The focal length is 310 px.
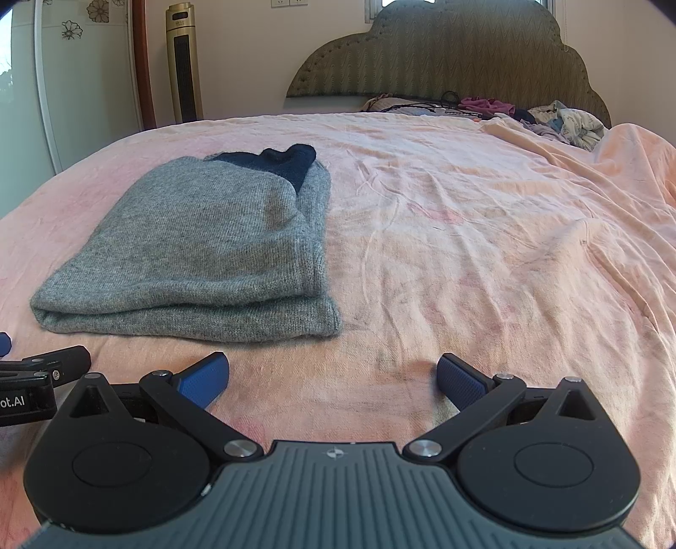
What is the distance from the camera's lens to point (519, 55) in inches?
43.32

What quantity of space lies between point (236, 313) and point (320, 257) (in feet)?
0.16

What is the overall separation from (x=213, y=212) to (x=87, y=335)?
0.12 m

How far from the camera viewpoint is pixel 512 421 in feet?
0.25

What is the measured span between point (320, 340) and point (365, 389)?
34 mm

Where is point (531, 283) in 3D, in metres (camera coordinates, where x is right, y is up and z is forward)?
(0.127, 0.001, 0.175)

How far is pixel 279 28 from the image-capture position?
1.07 meters

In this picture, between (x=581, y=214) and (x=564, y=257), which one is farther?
(x=581, y=214)

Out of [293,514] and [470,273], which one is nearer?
[293,514]

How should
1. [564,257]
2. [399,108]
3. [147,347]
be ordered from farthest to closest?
1. [399,108]
2. [564,257]
3. [147,347]

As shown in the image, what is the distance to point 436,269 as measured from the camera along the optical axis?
0.20m

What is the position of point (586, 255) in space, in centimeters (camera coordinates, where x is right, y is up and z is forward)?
(21.7, 2.5, 20.7)

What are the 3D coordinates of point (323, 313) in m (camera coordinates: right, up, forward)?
(-0.005, -0.013, 0.149)

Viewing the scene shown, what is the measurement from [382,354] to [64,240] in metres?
0.37

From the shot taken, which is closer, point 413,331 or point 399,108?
point 413,331

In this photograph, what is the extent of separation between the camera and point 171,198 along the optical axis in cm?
21.7

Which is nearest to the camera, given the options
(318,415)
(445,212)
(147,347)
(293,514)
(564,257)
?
(293,514)

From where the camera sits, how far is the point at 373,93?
128.5 cm

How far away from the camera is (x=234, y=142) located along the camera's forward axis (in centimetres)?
50.3

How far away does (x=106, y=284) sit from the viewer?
16.8 cm

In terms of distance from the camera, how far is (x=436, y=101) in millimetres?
1292

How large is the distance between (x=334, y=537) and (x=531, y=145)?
0.63 metres

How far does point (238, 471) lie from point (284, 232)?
13.6 cm
